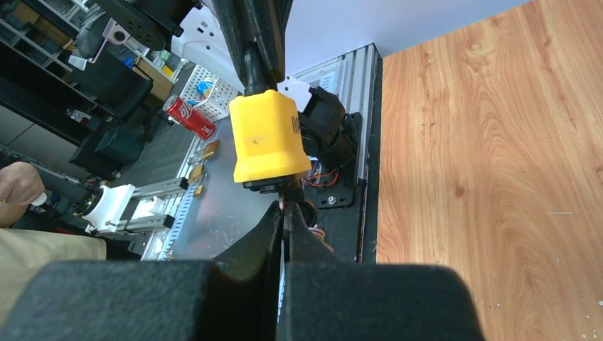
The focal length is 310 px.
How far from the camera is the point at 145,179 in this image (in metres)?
3.01

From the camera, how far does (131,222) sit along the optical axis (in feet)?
2.81

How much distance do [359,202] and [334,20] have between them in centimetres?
41.9

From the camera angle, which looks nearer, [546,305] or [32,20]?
[546,305]

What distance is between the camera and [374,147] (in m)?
0.54

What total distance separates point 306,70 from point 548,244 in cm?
62.8

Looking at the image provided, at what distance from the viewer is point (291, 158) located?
11.7 centimetres

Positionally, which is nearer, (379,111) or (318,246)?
(318,246)

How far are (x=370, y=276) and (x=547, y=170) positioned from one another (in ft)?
1.45

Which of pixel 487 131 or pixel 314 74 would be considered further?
pixel 314 74

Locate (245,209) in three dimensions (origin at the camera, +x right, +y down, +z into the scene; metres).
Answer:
(-0.111, 0.085, 0.641)

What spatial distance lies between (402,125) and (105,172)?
12.481 ft

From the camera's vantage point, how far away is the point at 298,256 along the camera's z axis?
0.266ft

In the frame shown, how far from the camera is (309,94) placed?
1.471 feet

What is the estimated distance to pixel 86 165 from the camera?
3352mm

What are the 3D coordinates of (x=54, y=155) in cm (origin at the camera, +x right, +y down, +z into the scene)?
(-296.4, -15.5, 367.5)

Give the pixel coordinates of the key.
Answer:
(281, 200)

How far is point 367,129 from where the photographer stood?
56.8 cm
